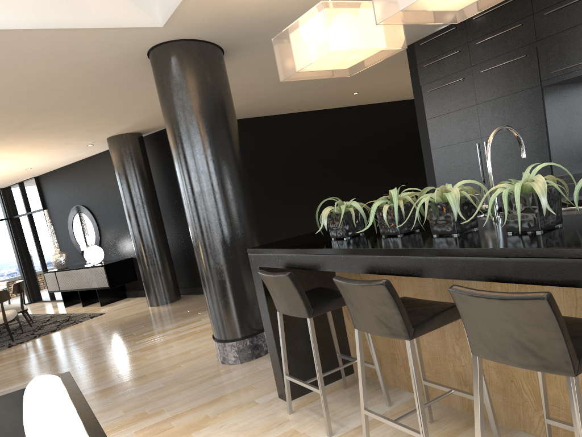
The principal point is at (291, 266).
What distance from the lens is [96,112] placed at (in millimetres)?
5967

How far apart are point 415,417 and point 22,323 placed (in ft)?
27.3

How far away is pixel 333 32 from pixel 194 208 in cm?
208

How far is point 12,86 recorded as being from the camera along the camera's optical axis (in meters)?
4.34

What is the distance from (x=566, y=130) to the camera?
475cm

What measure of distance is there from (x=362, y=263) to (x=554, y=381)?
3.34ft

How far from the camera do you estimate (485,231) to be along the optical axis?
2053mm

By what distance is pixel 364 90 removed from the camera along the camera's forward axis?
8.19 m

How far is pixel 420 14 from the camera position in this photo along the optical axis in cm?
241

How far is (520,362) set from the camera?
1629 mm

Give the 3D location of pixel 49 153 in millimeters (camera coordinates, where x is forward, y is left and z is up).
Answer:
(8160, 3933, 1831)

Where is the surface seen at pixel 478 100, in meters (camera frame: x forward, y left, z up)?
(5.13, -1.92, 1.69)

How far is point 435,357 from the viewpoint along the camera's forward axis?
2.91 m

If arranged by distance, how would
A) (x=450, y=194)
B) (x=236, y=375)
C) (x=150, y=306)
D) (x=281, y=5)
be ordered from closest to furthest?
(x=450, y=194)
(x=281, y=5)
(x=236, y=375)
(x=150, y=306)

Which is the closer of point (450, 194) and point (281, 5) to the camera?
point (450, 194)

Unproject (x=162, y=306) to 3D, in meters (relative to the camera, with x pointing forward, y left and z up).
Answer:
(7.95, 2.03, -0.64)

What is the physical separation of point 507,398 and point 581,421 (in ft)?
3.46

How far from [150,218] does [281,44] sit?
5.45 meters

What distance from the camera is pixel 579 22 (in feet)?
13.6

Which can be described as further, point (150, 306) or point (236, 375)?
point (150, 306)

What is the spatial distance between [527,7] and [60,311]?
8.94m

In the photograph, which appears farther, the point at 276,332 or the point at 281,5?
the point at 281,5

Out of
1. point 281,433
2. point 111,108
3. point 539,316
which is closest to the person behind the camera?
point 539,316
